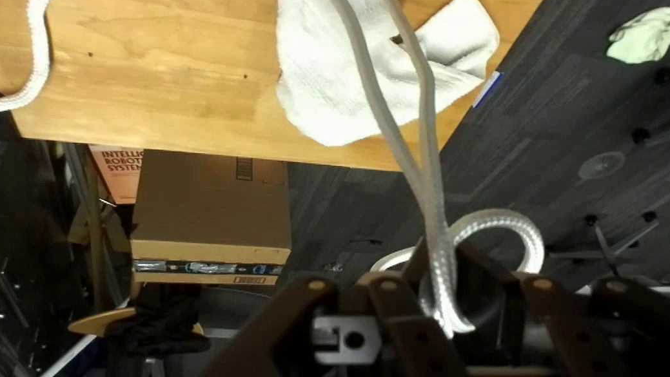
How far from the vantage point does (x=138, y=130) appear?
615mm

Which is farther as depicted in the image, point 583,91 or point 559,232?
point 559,232

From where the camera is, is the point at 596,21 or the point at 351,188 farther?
the point at 351,188

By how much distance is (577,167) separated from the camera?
232.5cm

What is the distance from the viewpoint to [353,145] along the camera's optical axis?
26.68 inches

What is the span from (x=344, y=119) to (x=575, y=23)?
4.722ft

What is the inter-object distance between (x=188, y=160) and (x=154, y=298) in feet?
1.657

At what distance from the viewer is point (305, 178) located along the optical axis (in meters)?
2.181

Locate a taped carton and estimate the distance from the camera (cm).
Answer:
[210,203], 106.8 cm

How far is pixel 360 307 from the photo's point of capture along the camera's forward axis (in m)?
0.115

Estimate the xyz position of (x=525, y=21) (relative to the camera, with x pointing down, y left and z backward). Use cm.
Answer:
(-18.6, -21.3, -52.2)

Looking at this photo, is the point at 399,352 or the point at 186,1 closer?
the point at 399,352

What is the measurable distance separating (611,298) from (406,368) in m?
0.063

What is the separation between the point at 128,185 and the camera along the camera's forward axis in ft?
4.090

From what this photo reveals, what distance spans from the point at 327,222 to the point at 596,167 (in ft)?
4.590

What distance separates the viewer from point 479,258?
0.144 metres

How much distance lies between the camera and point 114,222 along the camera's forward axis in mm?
1987

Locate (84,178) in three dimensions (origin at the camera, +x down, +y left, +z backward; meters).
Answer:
(-0.034, 0.903, -1.753)
